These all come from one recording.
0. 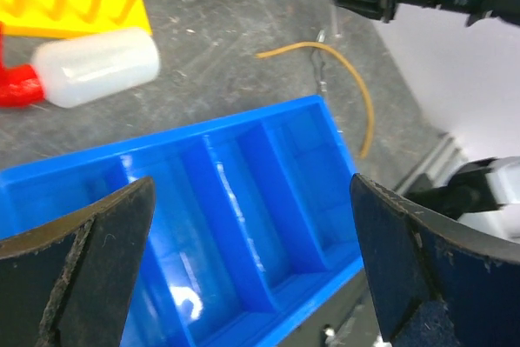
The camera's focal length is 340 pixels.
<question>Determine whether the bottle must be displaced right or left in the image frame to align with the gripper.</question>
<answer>Right</answer>
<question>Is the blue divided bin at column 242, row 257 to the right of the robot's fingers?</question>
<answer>No</answer>
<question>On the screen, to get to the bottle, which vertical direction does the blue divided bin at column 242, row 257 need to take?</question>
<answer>Up</answer>
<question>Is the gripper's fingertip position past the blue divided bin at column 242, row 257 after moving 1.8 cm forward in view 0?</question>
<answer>No</answer>
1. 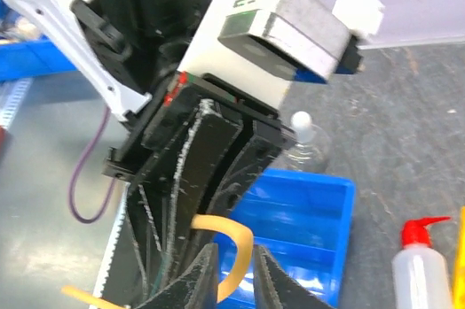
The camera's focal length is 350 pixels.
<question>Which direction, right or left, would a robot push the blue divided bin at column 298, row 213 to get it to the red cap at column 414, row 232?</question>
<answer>Right</answer>
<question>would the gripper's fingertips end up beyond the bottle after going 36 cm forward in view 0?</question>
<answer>Yes</answer>
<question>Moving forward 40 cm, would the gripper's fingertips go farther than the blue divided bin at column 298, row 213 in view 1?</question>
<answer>Yes</answer>
